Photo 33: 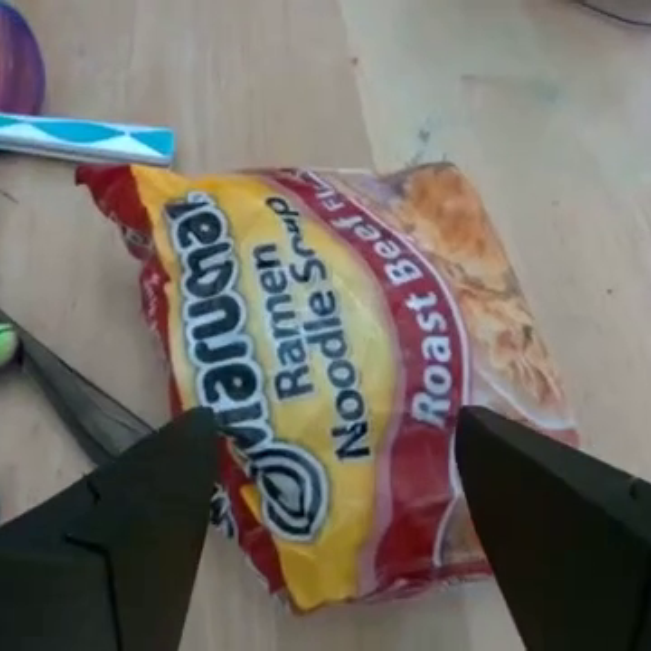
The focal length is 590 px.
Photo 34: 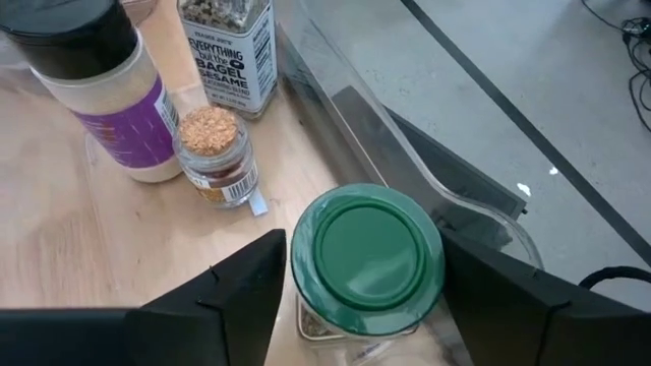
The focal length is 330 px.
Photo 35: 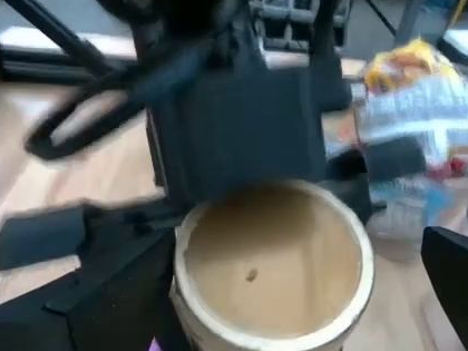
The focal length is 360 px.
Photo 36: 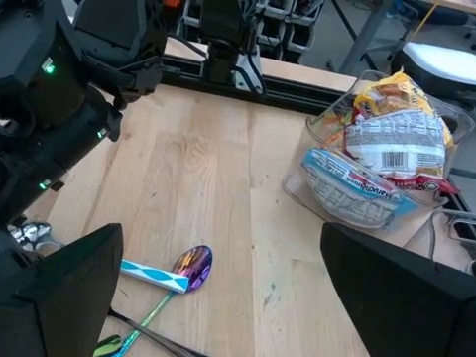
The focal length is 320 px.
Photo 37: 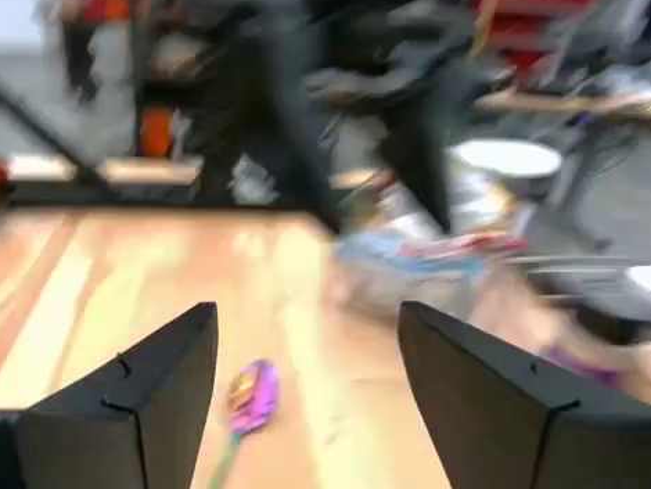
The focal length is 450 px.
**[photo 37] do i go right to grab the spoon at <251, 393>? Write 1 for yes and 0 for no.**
0

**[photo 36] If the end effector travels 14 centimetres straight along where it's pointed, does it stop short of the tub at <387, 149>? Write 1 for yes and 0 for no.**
1

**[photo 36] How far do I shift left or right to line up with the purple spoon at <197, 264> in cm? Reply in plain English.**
In the left-right direction, the purple spoon at <197, 264> is displaced from the claw by 0.4 centimetres left.

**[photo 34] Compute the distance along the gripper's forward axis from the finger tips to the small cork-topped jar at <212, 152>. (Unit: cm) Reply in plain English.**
The approach-axis offset between the TCP and the small cork-topped jar at <212, 152> is 7.0 centimetres.

